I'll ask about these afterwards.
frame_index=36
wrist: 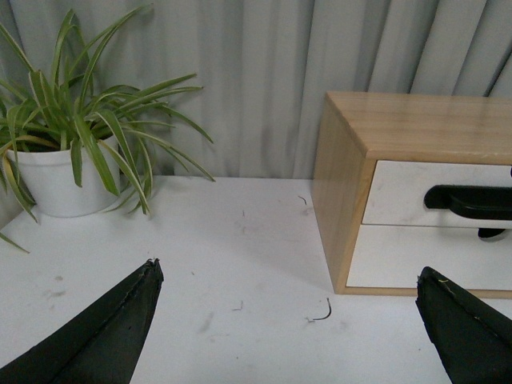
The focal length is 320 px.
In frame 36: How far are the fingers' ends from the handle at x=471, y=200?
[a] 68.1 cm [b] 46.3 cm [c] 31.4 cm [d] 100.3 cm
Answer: [c]
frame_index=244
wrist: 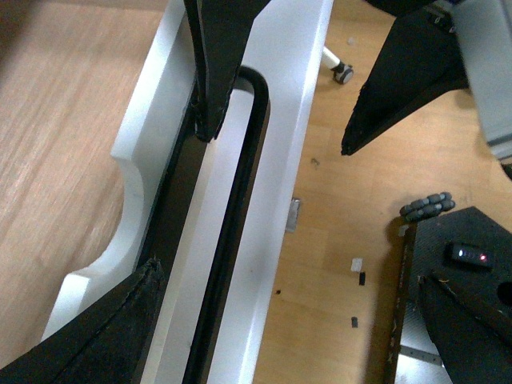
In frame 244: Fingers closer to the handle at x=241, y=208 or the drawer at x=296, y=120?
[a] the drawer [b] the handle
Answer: [b]
